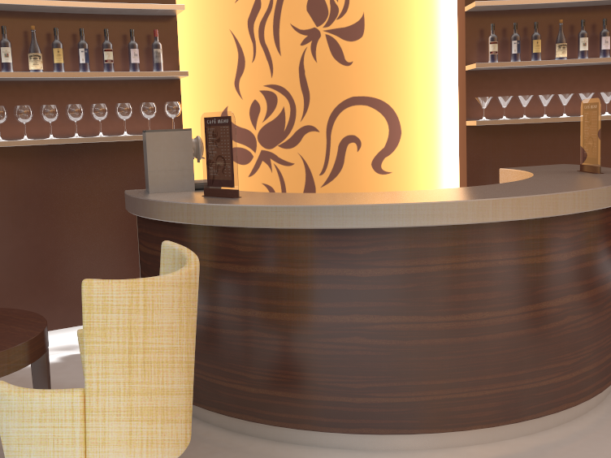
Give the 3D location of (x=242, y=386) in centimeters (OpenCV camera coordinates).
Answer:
(-29, 73, 333)

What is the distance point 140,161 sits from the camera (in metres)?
5.06

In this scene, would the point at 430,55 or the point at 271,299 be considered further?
the point at 430,55

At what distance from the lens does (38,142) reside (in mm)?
4473

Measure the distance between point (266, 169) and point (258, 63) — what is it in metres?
0.89

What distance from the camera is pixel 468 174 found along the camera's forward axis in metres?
5.71

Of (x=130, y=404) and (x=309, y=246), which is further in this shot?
(x=309, y=246)

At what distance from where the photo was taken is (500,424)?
127 inches

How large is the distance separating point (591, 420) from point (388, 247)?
1.36 meters

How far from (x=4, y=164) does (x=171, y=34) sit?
1466mm

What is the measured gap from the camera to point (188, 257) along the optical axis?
2537 millimetres

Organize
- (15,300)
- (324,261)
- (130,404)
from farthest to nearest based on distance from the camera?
(15,300), (324,261), (130,404)

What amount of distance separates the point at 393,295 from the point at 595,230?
1.07m

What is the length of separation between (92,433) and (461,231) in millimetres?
1687

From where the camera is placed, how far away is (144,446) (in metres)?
2.26

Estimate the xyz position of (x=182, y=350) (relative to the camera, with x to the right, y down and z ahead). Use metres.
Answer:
(-0.40, 0.40, 2.34)

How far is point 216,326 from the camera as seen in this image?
3362mm

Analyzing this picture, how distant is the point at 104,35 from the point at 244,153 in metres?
1.70

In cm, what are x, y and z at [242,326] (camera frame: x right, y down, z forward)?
(-29, 44, 328)

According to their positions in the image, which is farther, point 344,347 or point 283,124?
point 283,124

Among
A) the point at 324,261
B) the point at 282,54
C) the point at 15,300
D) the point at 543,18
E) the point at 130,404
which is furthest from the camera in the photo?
the point at 282,54

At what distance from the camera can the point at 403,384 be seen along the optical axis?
3.13m

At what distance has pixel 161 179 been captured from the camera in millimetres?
3851
